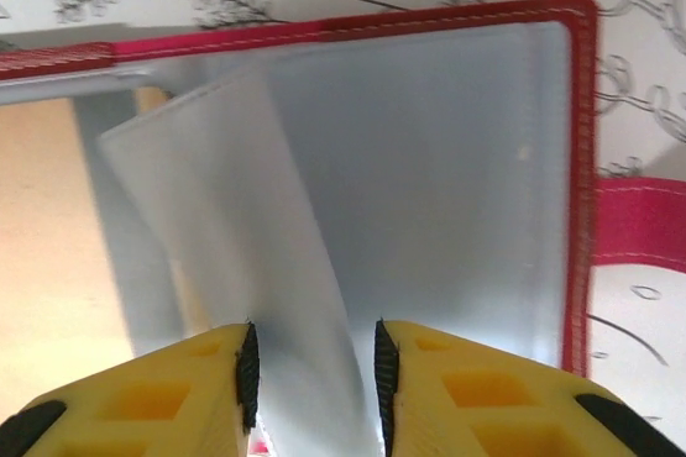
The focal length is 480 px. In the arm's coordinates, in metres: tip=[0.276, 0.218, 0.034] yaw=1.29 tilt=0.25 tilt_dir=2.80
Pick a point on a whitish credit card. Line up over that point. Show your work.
Whitish credit card: at (235, 210)
Going straight down, the gripper lands at: (317, 316)
Error right in the image ≈ -0.016 m
Error up in the image ≈ 0.024 m
Image right, in the arm's axes = (cos(yaw), sin(yaw)) = (cos(1.29), sin(1.29)) = (0.277, 0.961)
Image up, in the arm's axes = (-sin(yaw), cos(yaw)) = (-0.961, 0.277)
Move = error right * image right + error up * image up = -0.016 * (0.277, 0.961) + 0.024 * (-0.961, 0.277) = (-0.027, -0.009) m
New position = tip + move = (0.276, 0.218) + (-0.027, -0.009) = (0.249, 0.209) m
Distance to move = sqrt((-0.027)^2 + (-0.009)^2) = 0.028 m
Lined up already (within 0.02 m)? 0.028 >= 0.02, so no
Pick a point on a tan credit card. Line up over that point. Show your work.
Tan credit card: at (0, 235)
Going straight down, the gripper lands at: (317, 316)
Error right in the image ≈ -0.065 m
Error up in the image ≈ 0.020 m
Image right, in the arm's axes = (cos(yaw), sin(yaw)) = (cos(1.29), sin(1.29)) = (0.277, 0.961)
Image up, in the arm's axes = (-sin(yaw), cos(yaw)) = (-0.961, 0.277)
Move = error right * image right + error up * image up = -0.065 * (0.277, 0.961) + 0.020 * (-0.961, 0.277) = (-0.037, -0.057) m
New position = tip + move = (0.276, 0.218) + (-0.037, -0.057) = (0.239, 0.161) m
Distance to move = sqrt((-0.037)^2 + (-0.057)^2) = 0.068 m
Lined up already (within 0.02 m)? 0.068 >= 0.02, so no
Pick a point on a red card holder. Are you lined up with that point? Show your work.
Red card holder: at (445, 173)
Going straight down, the gripper lands at: (317, 316)
Error right in the image ≈ 0.029 m
Error up in the image ≈ 0.029 m
Image right, in the arm's axes = (cos(yaw), sin(yaw)) = (cos(1.29), sin(1.29)) = (0.277, 0.961)
Image up, in the arm's axes = (-sin(yaw), cos(yaw)) = (-0.961, 0.277)
Move = error right * image right + error up * image up = 0.029 * (0.277, 0.961) + 0.029 * (-0.961, 0.277) = (-0.020, 0.036) m
New position = tip + move = (0.276, 0.218) + (-0.020, 0.036) = (0.256, 0.254) m
Distance to move = sqrt((-0.020)^2 + 0.036^2) = 0.041 m
Lined up (within 0.02 m)? 0.041 >= 0.02, so no
